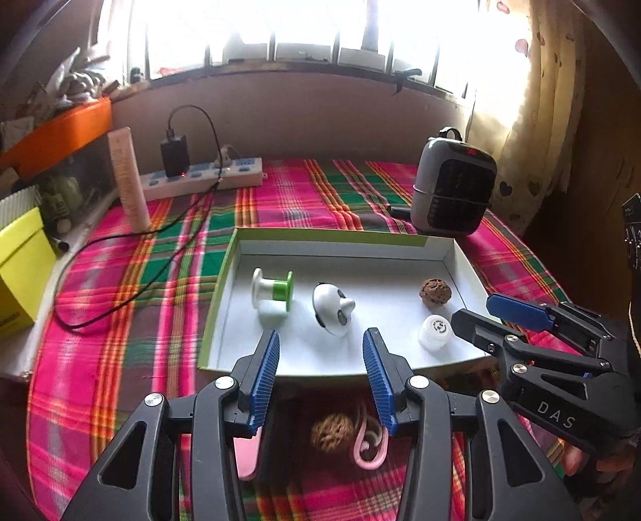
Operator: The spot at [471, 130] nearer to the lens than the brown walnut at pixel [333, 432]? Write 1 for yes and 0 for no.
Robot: 0
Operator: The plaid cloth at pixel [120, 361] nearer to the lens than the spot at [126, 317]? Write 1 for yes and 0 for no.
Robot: 1
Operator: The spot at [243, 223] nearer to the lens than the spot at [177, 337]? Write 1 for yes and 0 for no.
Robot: 0
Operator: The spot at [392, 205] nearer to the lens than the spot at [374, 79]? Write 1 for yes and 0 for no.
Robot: 1
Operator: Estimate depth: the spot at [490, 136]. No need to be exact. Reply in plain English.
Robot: It's about 0.52 m away.
